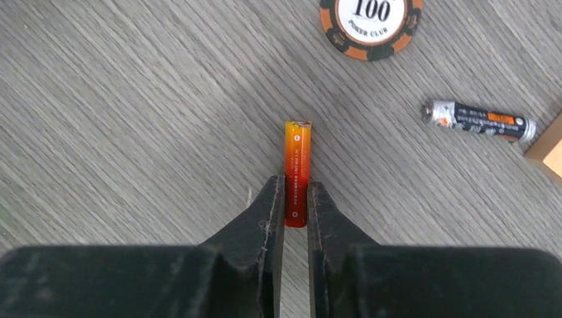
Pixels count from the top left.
> What's the spatial distance between the point at <343, 82> and the point at <490, 305> (inches)? A rough figure will do. Reply in plain English.
As the crow flies, the point at <343, 82> to the point at <490, 305> is 5 in.
> Please determine how far apart the point at <56, 215> and the point at <213, 178> are. Report lengths in inches. A rough figure will do. Reply in plain English.
Measured point to point, the point at <56, 215> and the point at <213, 178> are 3 in apart.
> Is the point at <56, 215> at less than 4 in from the camera? (yes/no)
no
